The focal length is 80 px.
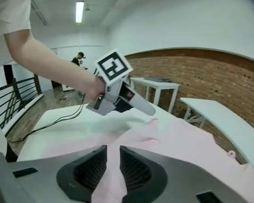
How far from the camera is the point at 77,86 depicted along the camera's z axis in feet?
0.586

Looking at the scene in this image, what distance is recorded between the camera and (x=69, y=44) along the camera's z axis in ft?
8.693

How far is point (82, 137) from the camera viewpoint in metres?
0.210

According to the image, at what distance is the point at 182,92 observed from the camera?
1.443 m

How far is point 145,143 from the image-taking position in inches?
7.95

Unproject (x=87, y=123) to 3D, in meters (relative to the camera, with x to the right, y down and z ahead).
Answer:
(-0.152, 0.083, 0.278)

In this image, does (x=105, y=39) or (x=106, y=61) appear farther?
(x=105, y=39)

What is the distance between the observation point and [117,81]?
6.64 inches

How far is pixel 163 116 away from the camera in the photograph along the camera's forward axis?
35.8 centimetres

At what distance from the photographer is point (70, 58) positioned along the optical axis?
2890mm

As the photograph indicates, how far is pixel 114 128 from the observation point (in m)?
0.266

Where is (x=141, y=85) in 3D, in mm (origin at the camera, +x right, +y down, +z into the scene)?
(434, -469, 2426)

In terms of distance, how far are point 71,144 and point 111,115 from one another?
0.662 ft

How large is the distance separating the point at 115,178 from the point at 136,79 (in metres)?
1.631

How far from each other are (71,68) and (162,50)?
200.1 cm

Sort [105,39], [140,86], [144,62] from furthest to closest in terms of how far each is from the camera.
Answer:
[105,39] > [140,86] > [144,62]

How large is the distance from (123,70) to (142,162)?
0.162m

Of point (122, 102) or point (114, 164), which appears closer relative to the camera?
point (114, 164)

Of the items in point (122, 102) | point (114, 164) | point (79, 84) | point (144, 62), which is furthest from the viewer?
point (144, 62)

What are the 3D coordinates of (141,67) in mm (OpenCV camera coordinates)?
(428, -970, 2273)

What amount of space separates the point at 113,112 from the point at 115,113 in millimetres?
17

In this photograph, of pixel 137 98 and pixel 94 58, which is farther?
pixel 94 58

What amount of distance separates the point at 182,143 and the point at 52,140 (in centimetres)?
40.0
